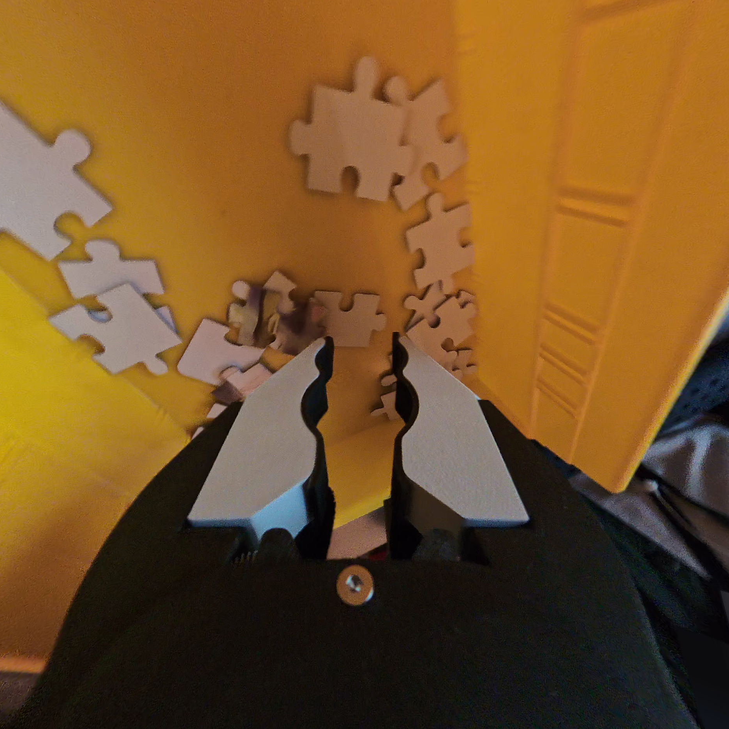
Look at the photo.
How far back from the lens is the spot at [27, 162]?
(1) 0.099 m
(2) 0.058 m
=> 1
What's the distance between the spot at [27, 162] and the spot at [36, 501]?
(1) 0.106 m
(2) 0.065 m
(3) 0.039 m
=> 1
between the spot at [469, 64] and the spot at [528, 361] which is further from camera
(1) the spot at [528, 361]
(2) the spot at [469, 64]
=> 1
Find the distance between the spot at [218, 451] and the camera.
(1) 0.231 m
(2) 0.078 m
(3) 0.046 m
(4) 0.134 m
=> 2
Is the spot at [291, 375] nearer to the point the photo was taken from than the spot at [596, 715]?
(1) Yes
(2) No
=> 2
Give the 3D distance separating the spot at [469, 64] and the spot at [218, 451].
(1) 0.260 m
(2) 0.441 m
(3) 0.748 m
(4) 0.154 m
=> 4
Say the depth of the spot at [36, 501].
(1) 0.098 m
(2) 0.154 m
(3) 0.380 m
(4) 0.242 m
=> 1
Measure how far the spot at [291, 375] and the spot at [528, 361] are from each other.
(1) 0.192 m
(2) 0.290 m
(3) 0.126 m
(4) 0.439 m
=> 3
